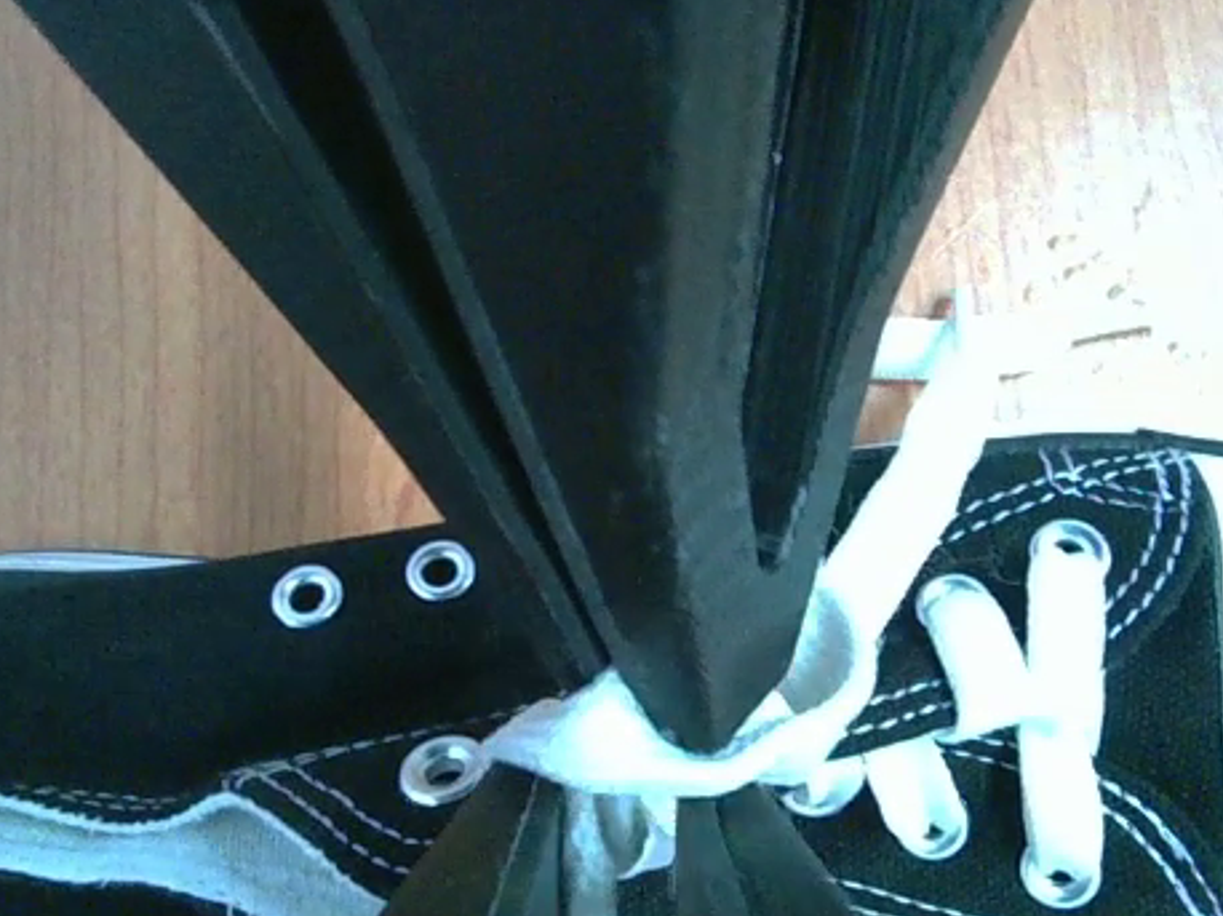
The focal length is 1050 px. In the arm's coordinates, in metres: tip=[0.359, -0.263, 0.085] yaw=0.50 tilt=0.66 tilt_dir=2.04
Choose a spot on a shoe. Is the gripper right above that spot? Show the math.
Shoe: at (94, 797)
Where the gripper would land: (623, 819)
Error right in the picture ~ -0.063 m
Error up in the picture ~ -0.002 m
Picture right, in the arm's axes = (cos(yaw), sin(yaw)) = (cos(0.50), sin(0.50)) = (0.878, 0.479)
Picture up, in the arm's axes = (-sin(yaw), cos(yaw)) = (-0.479, 0.878)
Move = error right * picture right + error up * picture up = -0.063 * (0.878, 0.479) + (-0.002) * (-0.479, 0.878) = (-0.054, -0.032) m
New position = tip + move = (0.359, -0.263) + (-0.054, -0.032) = (0.305, -0.295) m
Length of the move = sqrt((-0.054)**2 + (-0.032)**2) = 0.063 m
Lined up (within 0.02 m)? 0.063 >= 0.02, so no
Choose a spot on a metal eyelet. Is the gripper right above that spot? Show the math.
Metal eyelet: at (308, 596)
Where the gripper would land: (623, 819)
Error right in the picture ~ -0.040 m
Error up in the picture ~ 0.023 m
Picture right, in the arm's axes = (cos(yaw), sin(yaw)) = (cos(0.50), sin(0.50)) = (0.878, 0.479)
Picture up, in the arm's axes = (-sin(yaw), cos(yaw)) = (-0.479, 0.878)
Move = error right * picture right + error up * picture up = -0.040 * (0.878, 0.479) + 0.023 * (-0.479, 0.878) = (-0.046, 0.001) m
New position = tip + move = (0.359, -0.263) + (-0.046, 0.001) = (0.313, -0.262) m
Length of the move = sqrt((-0.046)**2 + 0.001**2) = 0.046 m
Lined up (within 0.02 m)? 0.046 >= 0.02, so no
